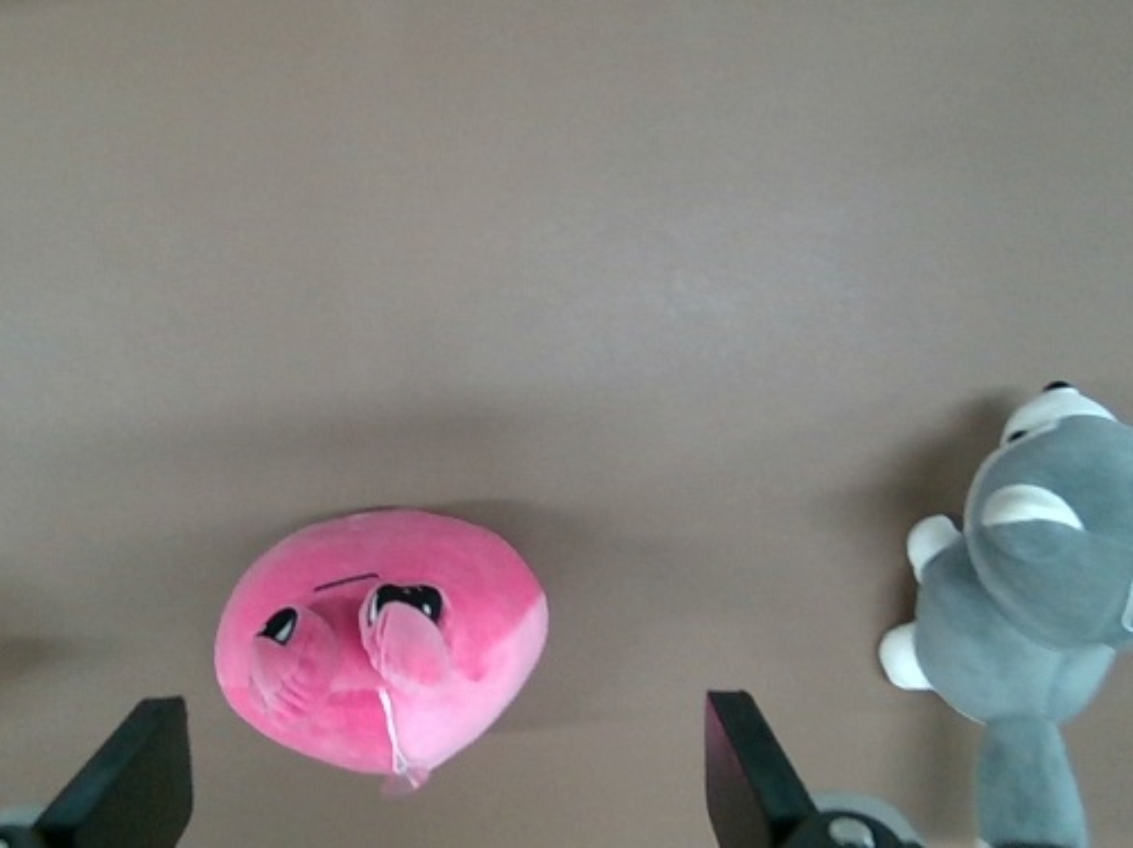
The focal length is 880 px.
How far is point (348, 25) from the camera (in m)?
0.567
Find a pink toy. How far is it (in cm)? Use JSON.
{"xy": [382, 634], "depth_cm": 39.8}
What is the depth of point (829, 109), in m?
0.549
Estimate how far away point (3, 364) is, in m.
0.589
